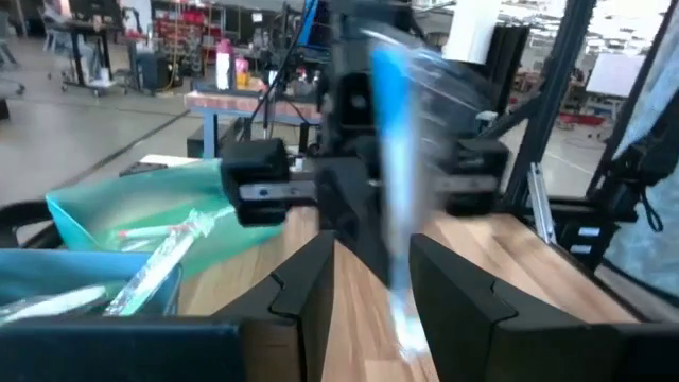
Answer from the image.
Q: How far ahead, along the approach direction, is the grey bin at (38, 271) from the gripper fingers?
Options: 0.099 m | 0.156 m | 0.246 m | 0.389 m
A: 0.156 m
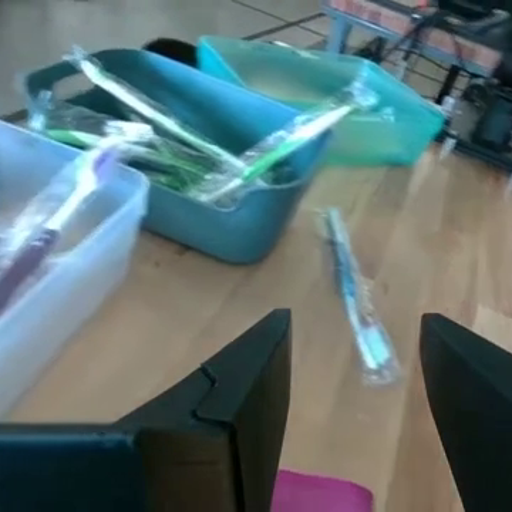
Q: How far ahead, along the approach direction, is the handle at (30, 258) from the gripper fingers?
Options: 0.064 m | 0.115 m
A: 0.115 m
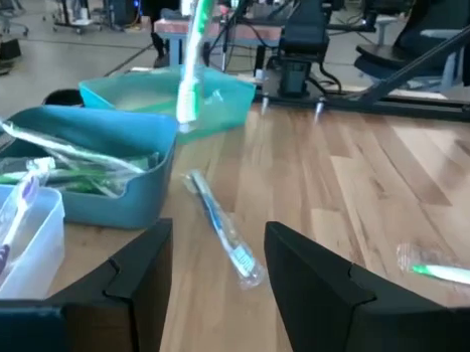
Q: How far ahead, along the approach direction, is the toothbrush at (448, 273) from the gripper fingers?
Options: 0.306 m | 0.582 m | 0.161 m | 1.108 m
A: 0.161 m
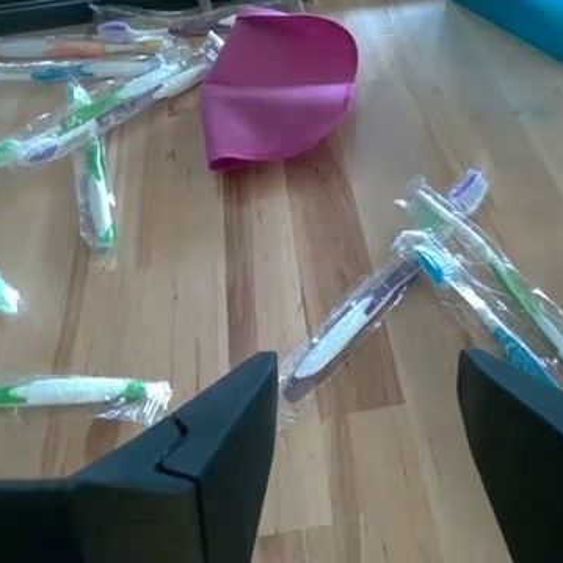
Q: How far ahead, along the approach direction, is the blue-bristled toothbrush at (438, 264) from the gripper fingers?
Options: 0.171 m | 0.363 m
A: 0.171 m
